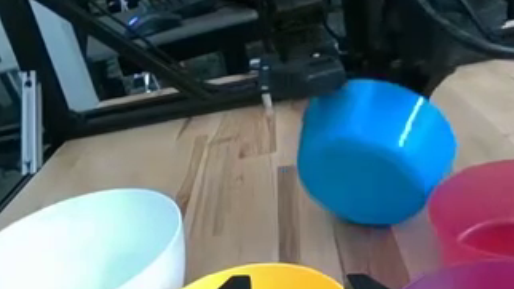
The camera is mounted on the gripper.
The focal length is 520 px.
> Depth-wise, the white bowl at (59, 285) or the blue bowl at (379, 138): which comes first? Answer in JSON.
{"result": "blue bowl"}
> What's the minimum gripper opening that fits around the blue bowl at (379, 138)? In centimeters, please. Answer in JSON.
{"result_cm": 10.5}
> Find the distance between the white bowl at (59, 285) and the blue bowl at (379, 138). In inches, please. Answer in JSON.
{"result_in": 10.2}
